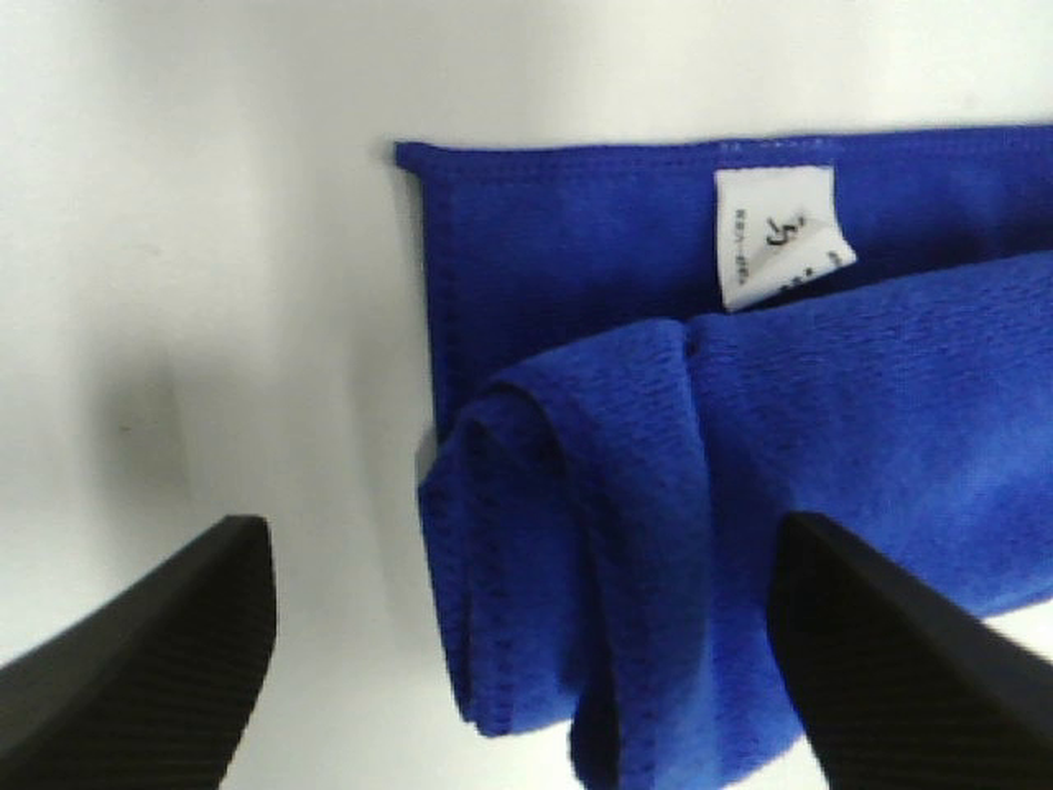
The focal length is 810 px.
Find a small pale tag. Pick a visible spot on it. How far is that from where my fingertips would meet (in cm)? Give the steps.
Where the fingertips would meet: at (522, 572), depth: about 12.1 cm
Small pale tag: at (774, 239), depth: about 16.3 cm
Forward = object depth - fingertip depth = 16.3 - 12.1 = 4.2 cm
Right of the fingertips: about 5.0 cm
Down from the fingertips: about -5.6 cm
Straight-line distance = sqrt(forward^2 + right^2 + down^2) = sqrt(4.2^2 + 5.0^2 + (-5.6)^2) = 8.6 cm
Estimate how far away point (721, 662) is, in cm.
12.2
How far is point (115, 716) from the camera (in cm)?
7.6
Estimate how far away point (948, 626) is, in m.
0.087
